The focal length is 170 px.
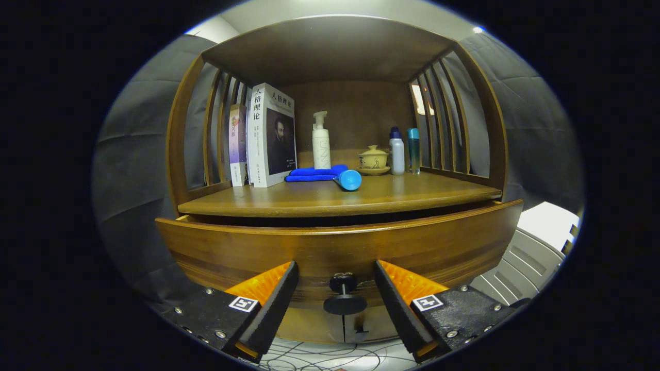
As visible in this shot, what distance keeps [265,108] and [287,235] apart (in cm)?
31.2

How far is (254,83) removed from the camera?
38.8 cm

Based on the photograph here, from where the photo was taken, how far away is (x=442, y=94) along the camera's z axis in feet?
0.889

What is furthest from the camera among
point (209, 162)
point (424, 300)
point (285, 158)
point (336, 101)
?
point (336, 101)

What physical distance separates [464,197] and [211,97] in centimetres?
50.6

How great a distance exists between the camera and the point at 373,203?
185 millimetres

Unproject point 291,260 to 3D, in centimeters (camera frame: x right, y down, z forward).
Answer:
(-3.8, 6.8, 13.2)

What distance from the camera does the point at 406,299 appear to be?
7.4cm

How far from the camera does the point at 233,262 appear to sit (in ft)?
0.443

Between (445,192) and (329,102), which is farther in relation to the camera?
(329,102)

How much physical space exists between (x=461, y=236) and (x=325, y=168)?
34.7 cm

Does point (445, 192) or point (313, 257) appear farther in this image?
point (445, 192)

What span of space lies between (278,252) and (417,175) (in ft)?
1.224

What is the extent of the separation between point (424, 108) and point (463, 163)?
25.7 centimetres

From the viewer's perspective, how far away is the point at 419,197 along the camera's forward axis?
0.630ft

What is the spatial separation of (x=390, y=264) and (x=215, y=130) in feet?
1.415

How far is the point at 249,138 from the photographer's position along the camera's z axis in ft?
1.007

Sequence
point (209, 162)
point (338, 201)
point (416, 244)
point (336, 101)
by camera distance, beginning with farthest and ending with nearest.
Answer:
point (336, 101) → point (209, 162) → point (338, 201) → point (416, 244)

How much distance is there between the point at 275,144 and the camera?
34.9 cm

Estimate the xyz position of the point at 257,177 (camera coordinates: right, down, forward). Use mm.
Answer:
(-163, -35, 325)

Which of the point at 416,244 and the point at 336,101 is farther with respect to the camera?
the point at 336,101

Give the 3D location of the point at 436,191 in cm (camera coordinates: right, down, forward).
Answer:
(14.6, 0.0, 21.1)

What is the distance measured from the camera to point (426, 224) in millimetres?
125
